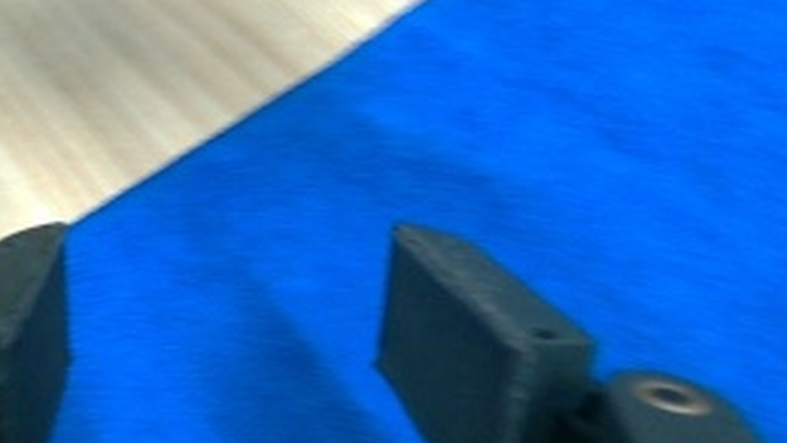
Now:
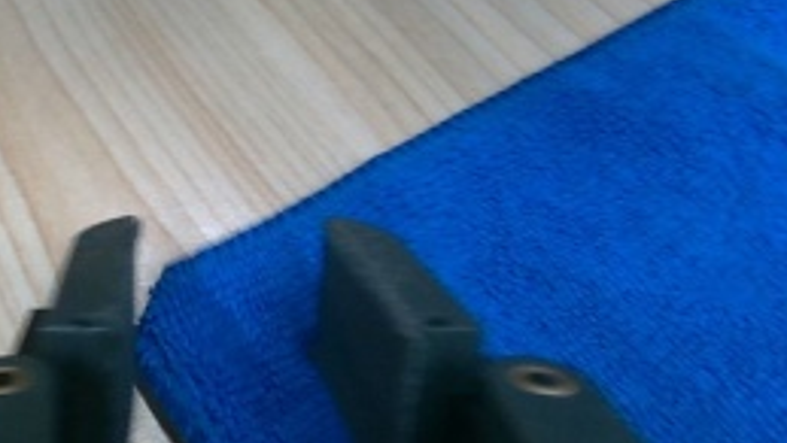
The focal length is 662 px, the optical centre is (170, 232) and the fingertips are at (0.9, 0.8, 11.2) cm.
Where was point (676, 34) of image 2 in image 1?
[310, 102]
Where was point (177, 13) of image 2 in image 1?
out of view
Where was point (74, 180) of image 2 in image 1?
out of view
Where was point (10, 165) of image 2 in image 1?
out of view
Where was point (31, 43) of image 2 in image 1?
out of view
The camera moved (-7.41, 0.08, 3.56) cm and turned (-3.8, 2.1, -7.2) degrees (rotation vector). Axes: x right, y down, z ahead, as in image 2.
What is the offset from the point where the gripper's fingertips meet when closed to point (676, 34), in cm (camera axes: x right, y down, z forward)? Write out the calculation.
In image 1: (310, 102)
Lens distortion: small
With the camera's turn undone = (310, 102) rotated by (3.8, -2.1, 7.2) degrees = (305, 74)
Shift in x = 305 − 676 = -371 px
Pixels from centre = 305 − 170 = 135 px
Depth = (focal length × move right − pixels from centre × move ahead) ÷ shift = (662 × (-7.41) − 135 × 3.56) ÷ (-371) = (-4905.42 − 480.6) ÷ (-371) = -5386.02 ÷ (-371) = 14.5 cm
Right of the camera = (x − centre x) × depth ÷ focal length = (676 − 170) × 14.5 ÷ 662 = 11.1 cm
Down from the camera = (y − centre y) × depth ÷ focal length = (34 − 232) × 14.5 ÷ 662 = -4.3 cm
From the fingertips = (right, down, depth) − fingertips = (11.1, -4.3, 14.5) − (0.9, 0.8, 11.2) = (10.2, -5.1, 3.3) cm
Would closing now pinch that exact spot? no
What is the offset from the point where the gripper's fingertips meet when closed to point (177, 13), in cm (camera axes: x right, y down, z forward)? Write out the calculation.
In image 1: out of view, so can't triangulate
Estimated depth ≈ 14.7 cm
Right of the camera = (x − centre x) × depth ÷ focal length = (177 − 170) × 14.7 ÷ 662 = 0.2 cm
Down from the camera = (y − centre y) × depth ÷ focal length = (13 − 232) × 14.7 ÷ 662 = -4.9 cm
From the fingertips = (right, down, depth) − fingertips = (0.2, -4.9, 14.7) − (0.9, 0.8, 11.2) = (-0.7, -5.7, 3.5) cm
Would closing now pinch that exact spot? no
